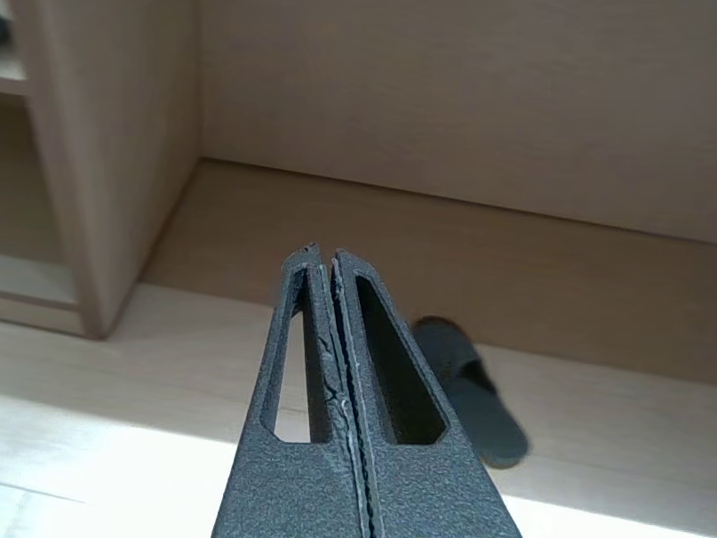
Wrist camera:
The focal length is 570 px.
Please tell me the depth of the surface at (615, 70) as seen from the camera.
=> That's 1053 millimeters.
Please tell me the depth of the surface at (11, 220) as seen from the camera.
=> That's 911 millimeters.
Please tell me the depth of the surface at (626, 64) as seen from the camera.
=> That's 1045 millimeters.
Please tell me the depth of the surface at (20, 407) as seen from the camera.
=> That's 755 millimeters.
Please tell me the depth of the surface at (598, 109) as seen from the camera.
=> That's 1103 millimeters.
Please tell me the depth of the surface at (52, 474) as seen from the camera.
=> That's 698 millimeters.
